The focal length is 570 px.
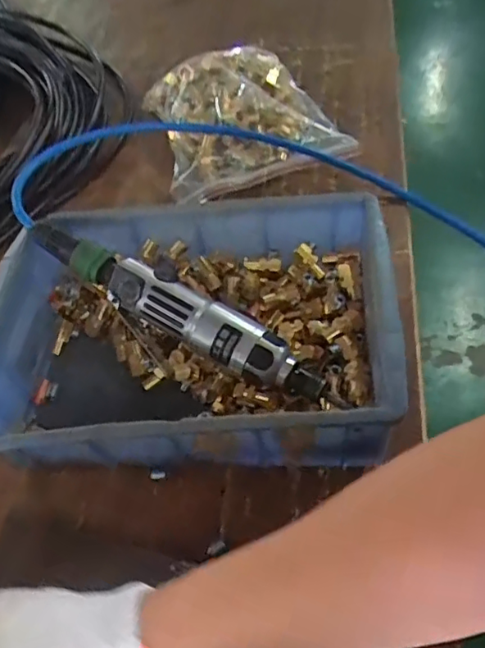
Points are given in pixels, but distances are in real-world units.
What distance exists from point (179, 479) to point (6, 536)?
124 millimetres

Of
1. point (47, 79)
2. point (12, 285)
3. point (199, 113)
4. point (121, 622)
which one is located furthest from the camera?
point (47, 79)

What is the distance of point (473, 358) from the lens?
4.219 ft

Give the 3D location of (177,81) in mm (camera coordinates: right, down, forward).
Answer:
(-77, -285, 681)

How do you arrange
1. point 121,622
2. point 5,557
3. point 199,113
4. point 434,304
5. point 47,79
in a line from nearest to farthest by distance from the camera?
1. point 121,622
2. point 5,557
3. point 199,113
4. point 47,79
5. point 434,304

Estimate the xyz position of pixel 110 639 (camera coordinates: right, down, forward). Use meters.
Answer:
(-0.058, 0.138, 0.249)

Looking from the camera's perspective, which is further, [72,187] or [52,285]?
[72,187]

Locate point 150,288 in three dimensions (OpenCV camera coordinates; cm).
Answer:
(-6.7, -2.6, 42.0)

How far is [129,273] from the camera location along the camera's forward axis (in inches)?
16.81

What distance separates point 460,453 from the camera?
288mm

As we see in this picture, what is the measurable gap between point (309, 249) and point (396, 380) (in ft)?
0.576

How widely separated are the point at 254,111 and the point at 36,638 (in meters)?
0.555

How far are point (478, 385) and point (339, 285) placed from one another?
90.3 cm

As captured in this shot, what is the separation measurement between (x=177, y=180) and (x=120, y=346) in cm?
21.9

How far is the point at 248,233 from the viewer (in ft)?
1.649

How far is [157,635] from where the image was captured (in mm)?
254

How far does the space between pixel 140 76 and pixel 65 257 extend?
0.507m

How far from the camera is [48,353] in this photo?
0.482 m

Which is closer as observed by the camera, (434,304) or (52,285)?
(52,285)

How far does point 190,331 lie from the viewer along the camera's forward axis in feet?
1.367

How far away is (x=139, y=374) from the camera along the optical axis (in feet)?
1.483

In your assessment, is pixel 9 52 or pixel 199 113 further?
pixel 9 52

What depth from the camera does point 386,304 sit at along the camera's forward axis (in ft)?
1.247
